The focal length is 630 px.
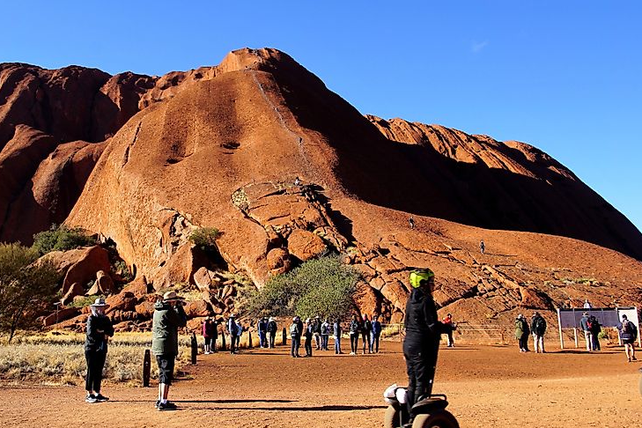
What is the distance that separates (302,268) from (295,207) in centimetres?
927

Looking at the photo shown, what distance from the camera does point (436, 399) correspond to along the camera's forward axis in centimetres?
694

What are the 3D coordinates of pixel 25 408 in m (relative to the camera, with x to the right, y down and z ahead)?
(-5.13, 3.37, 10.93)

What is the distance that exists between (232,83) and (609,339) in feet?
189

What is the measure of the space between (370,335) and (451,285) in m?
12.7

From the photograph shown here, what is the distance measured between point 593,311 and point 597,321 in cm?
77

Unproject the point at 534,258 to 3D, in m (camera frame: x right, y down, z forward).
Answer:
(15.79, 3.30, 47.21)

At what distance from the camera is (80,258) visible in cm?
5263

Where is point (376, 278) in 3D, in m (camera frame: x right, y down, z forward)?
(3.72, 4.34, 42.58)

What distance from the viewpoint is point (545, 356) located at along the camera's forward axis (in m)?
26.0

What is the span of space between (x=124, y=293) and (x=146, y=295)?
5.43 feet

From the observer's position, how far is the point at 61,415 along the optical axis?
32.8 ft

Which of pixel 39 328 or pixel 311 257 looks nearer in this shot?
pixel 39 328

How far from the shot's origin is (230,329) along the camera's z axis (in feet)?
89.3

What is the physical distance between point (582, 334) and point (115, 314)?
2858cm

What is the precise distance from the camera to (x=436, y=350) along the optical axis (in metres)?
7.16

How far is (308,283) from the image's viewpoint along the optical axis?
135ft

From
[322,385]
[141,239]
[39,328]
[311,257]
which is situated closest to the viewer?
[322,385]

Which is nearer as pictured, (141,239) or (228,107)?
(141,239)

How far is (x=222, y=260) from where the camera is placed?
164 feet

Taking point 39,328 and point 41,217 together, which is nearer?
point 39,328

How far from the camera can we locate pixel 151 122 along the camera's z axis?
72281mm

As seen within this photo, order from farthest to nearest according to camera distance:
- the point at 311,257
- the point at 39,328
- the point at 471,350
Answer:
1. the point at 311,257
2. the point at 39,328
3. the point at 471,350
